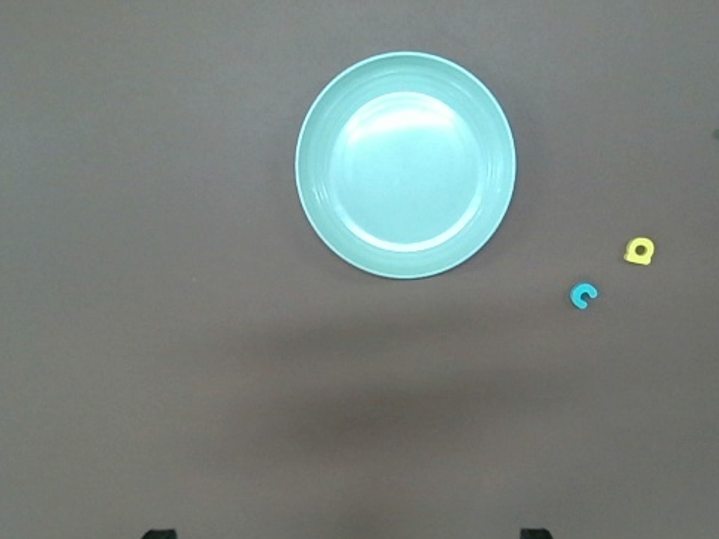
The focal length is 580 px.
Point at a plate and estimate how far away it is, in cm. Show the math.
Position in the image: (407, 145)
Endpoints: (405, 52), (405, 277)
Apparent size = 277 − 52 = 225 px
Real size ≈ 19.6 cm
Depth = focal length × real size ÷ apparent size = 580 × 19.6 ÷ 225 = 50.5 cm
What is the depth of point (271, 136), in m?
0.532
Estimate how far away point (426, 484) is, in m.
0.618
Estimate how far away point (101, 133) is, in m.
0.531
